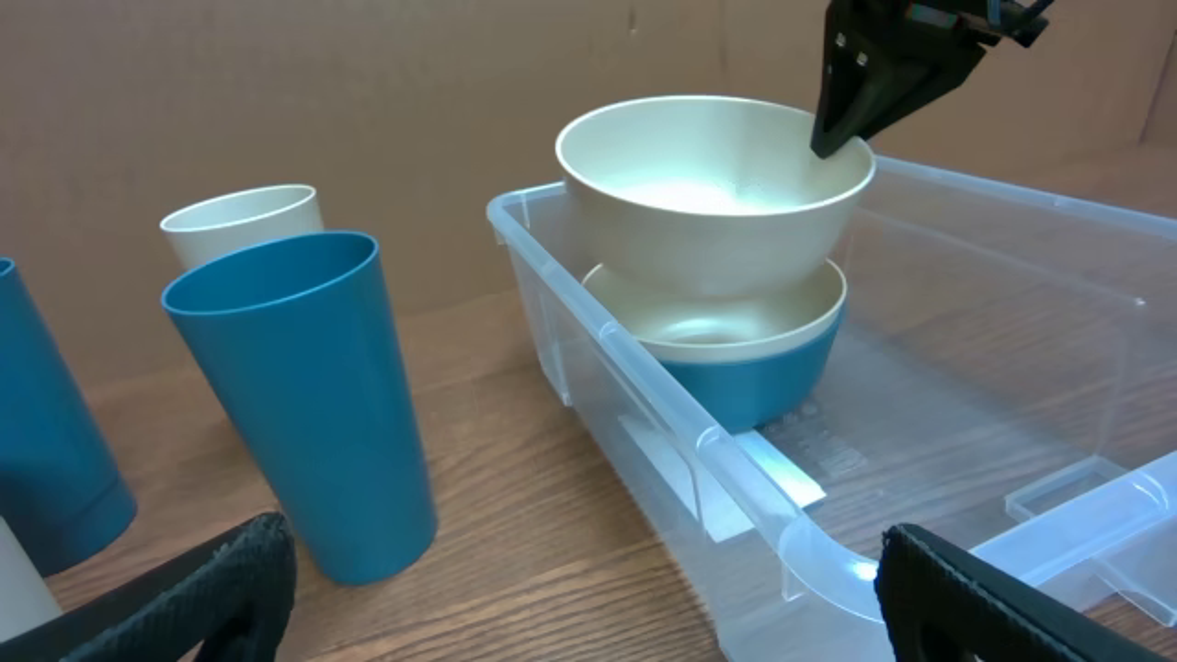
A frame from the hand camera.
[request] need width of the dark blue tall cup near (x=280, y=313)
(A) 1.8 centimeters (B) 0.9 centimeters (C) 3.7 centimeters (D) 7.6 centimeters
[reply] (D) 7.6 centimeters
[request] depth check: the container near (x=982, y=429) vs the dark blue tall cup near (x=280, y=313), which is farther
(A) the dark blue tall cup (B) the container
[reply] (B) the container
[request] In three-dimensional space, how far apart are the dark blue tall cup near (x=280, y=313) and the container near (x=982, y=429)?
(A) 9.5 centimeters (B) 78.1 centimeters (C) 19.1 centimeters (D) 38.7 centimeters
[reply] (D) 38.7 centimeters
